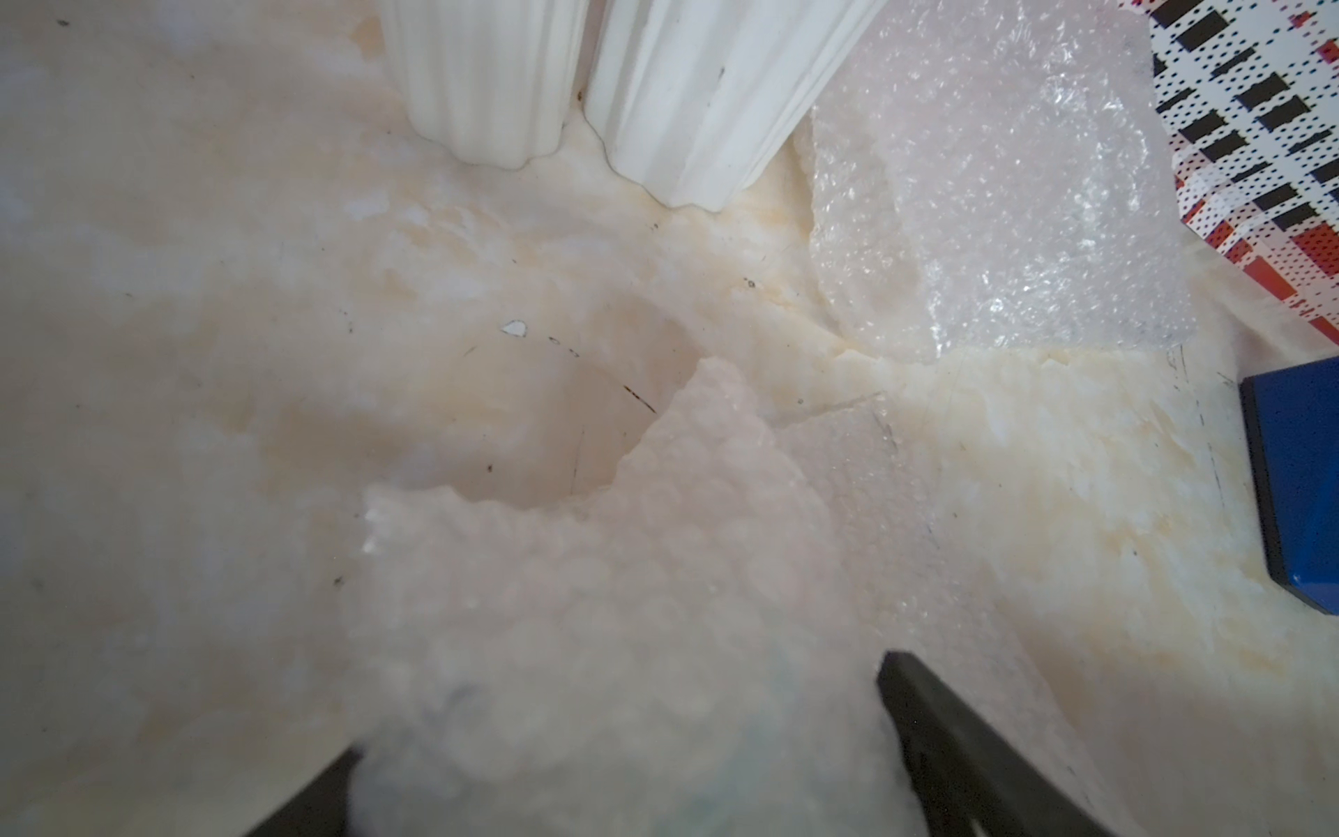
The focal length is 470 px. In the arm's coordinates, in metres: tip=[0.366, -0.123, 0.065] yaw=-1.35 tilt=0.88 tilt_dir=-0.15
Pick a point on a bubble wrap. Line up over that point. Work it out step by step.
Bubble wrap: pixel (997, 201)
Going straight down, the gripper lands at: (606, 649)
Offset right in the picture ~ 0.130 m
Offset up in the picture ~ 0.147 m
Picture right, in the arm's axes = (cos(yaw), sin(yaw)) = (cos(-1.35), sin(-1.35)) = (0.219, -0.976)
Picture up, in the arm's axes = (-sin(yaw), cos(yaw)) = (0.976, 0.219)
Move = offset right * picture right + offset up * picture up = 0.130 * (0.219, -0.976) + 0.147 * (0.976, 0.219) = (0.172, -0.095) m
New position = tip + move = (0.366, -0.123) + (0.172, -0.095) = (0.538, -0.218) m
Distance to move = sqrt(0.172**2 + (-0.095)**2) = 0.196 m
Lined up before the move (within 0.02 m)? 0.196 >= 0.02, so no
